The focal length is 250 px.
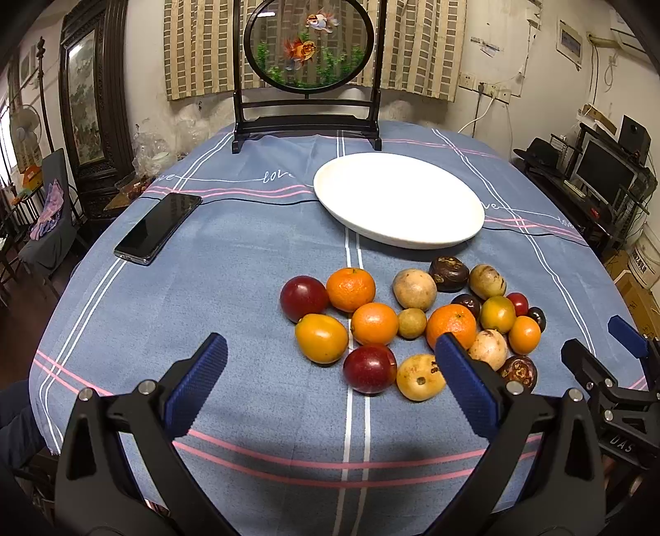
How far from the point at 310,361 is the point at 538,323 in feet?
0.79

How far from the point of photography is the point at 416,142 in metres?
0.59

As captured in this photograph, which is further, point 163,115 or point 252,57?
point 163,115

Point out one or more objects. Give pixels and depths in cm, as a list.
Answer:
- framed round goldfish screen (307, 66): 46.8 cm
- empty white plate (398, 200): 37.2 cm
- black phone (159, 226): 30.4 cm

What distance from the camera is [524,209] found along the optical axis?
0.39m

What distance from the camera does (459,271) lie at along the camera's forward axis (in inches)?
9.65

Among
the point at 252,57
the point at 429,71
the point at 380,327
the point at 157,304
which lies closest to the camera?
the point at 380,327

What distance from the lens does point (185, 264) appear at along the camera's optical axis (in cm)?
26.6

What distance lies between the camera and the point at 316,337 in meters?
0.18

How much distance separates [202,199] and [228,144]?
277 millimetres

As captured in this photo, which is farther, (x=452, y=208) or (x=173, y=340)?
(x=452, y=208)

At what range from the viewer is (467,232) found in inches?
11.94

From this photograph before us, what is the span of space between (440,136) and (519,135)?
38.12 inches

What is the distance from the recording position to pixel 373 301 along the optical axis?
0.798 ft

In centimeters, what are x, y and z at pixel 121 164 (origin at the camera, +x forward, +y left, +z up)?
(101.7, 120.3, 56.0)

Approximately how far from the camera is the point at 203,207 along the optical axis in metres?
0.35

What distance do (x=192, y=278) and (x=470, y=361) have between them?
26.9cm

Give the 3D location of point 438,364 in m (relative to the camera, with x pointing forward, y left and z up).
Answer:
(0.103, -0.050, -0.048)
